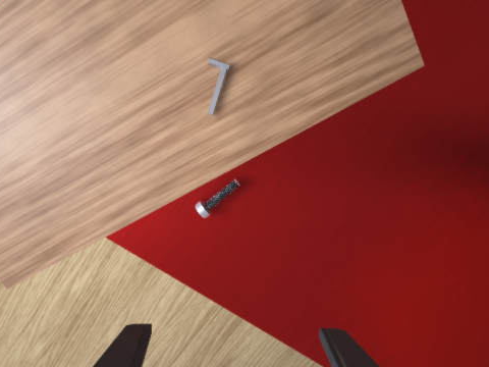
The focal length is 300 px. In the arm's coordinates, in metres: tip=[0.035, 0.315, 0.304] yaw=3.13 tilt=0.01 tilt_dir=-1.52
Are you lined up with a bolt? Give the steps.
Bolt: at (215, 199)
Going straight down, the gripper lands at: (225, 196)
Error right in the image ≈ -0.011 m
Error up in the image ≈ 0.000 m
Image right, in the arm's axes = (cos(yaw), sin(yaw)) = (cos(3.13), sin(3.13)) = (-1.000, 0.012)
Image up, in the arm's axes = (-sin(yaw), cos(yaw)) = (-0.012, -1.000)
Move = error right * image right + error up * image up = -0.011 * (-1.000, 0.012) + 0.000 * (-0.012, -1.000) = (0.011, 0.000) m
Target = tip + move = (0.035, 0.315) + (0.011, 0.000) = (0.046, 0.315) m
Distance to move = sqrt(0.011^2 + 0.000^2) = 0.011 m
Lined up (within 0.02 m)? 0.011 < 0.02, so yes
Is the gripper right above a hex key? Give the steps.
Hex key: at (219, 83)
Going straight down, the gripper lands at: (225, 196)
Error right in the image ≈ -0.009 m
Error up in the image ≈ 0.119 m
Image right, in the arm's axes = (cos(yaw), sin(yaw)) = (cos(3.13), sin(3.13)) = (-1.000, 0.012)
Image up, in the arm's axes = (-sin(yaw), cos(yaw)) = (-0.012, -1.000)
Move = error right * image right + error up * image up = -0.009 * (-1.000, 0.012) + 0.119 * (-0.012, -1.000) = (0.008, -0.119) m
Target = tip + move = (0.035, 0.315) + (0.008, -0.119) = (0.043, 0.196) m
Distance to move = sqrt(0.008^2 + (-0.119)^2) = 0.119 m
Lined up (within 0.02 m)? 0.119 >= 0.02, so no
